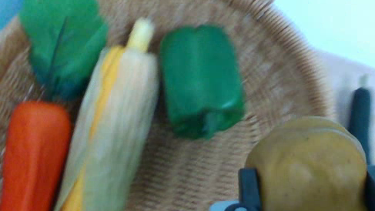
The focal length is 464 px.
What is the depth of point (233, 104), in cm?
35.2
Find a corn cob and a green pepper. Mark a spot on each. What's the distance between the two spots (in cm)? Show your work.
Corn cob: pixel (107, 163), depth ≈ 34.6 cm
Green pepper: pixel (203, 82), depth ≈ 35.1 cm
Offset in the image plane ≈ 9.3 cm
Depth offset = 35.1 − 34.6 = 0.5 cm
Total distance = √(offset in the image plane² + depth offset²) = √(9.3² + 0.5²) = 9.3 cm
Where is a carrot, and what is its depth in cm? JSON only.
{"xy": [30, 185], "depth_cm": 34.1}
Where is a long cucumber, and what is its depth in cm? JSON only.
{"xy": [359, 113], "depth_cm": 41.1}
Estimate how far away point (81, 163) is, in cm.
34.1
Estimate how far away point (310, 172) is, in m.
0.17
